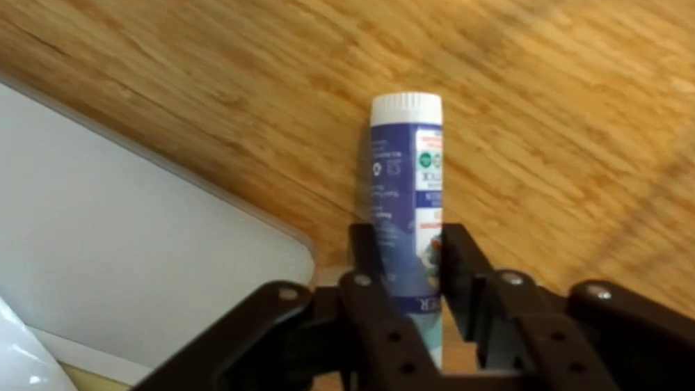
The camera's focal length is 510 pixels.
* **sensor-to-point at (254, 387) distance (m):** 0.111
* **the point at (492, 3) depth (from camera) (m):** 0.172
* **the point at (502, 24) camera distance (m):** 0.174
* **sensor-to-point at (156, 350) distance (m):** 0.200
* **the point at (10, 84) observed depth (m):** 0.168
